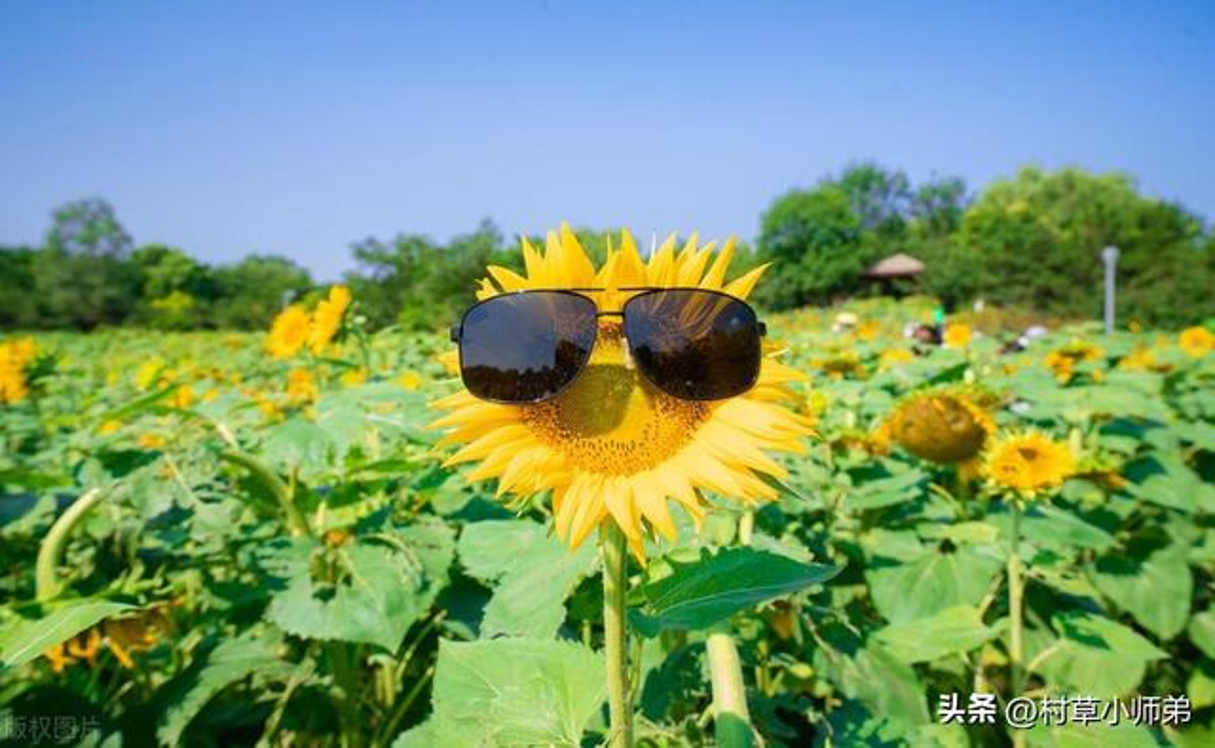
**Find the depth of the sunflower center disc near [614, 416].**
41.1 cm.

**Camera distance of the sunglasses lens near [524, 344]?**
38.7 cm.

**Guess how far the black sunglasses is from the lens.**
39.2 cm.

**Estimate depth: the yellow sunflower bloom near [627, 412].**
41.1 cm.

**Estimate the true distance between the sunflower center disc near [614, 416] and the black sunglasses near [570, 329].**
4.9 cm.

**Estimate the camera's range to the surface at [686, 412].**
40.8 cm.

**Check: the surface at [593, 524] nearer than 70 cm to camera? Return a boolean.**
True

